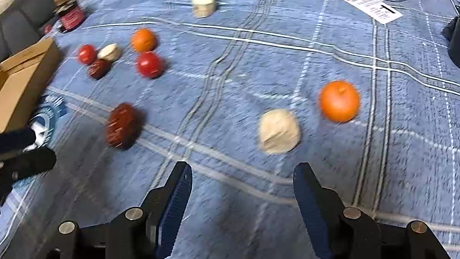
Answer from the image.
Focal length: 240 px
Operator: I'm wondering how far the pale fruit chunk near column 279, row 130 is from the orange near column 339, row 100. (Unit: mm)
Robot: 53 mm
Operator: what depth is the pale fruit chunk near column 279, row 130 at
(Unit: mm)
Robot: 160 mm
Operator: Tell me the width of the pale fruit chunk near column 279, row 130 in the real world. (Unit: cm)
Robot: 2.9 cm
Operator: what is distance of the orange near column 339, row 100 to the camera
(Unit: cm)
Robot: 17.1 cm
